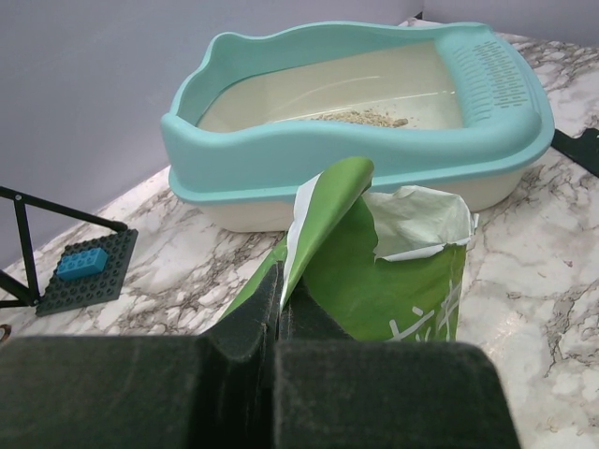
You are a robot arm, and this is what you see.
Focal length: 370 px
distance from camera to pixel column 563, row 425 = 28.7 centimetres
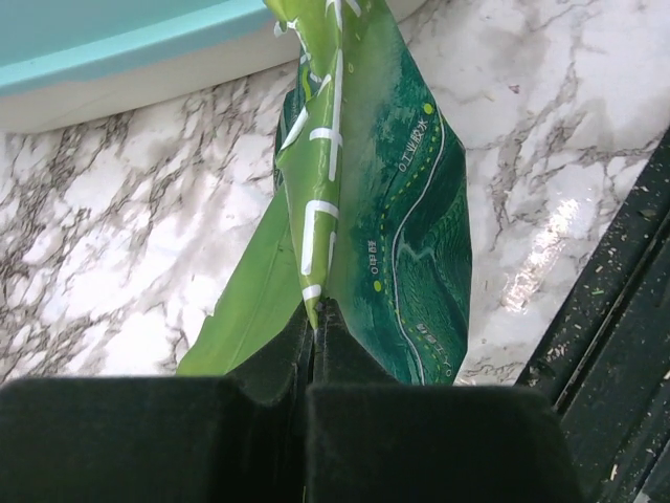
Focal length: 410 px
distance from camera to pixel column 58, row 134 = 35.2 centimetres
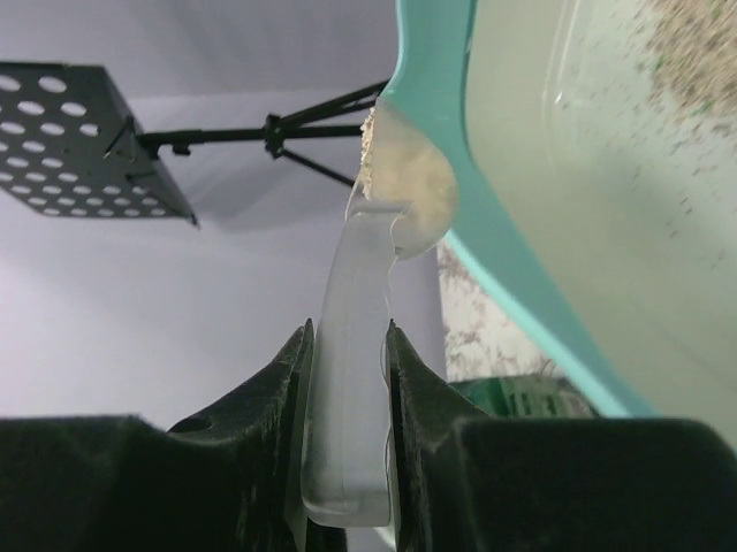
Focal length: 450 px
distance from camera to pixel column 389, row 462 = 10.4 centimetres
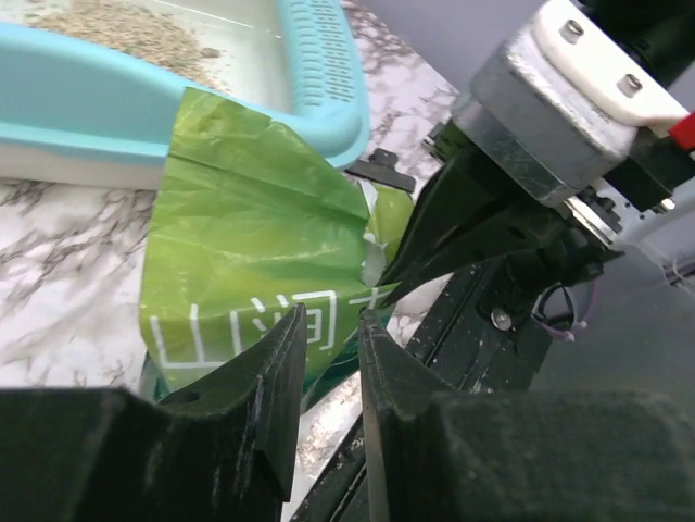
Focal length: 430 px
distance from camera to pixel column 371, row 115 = 61.6 centimetres
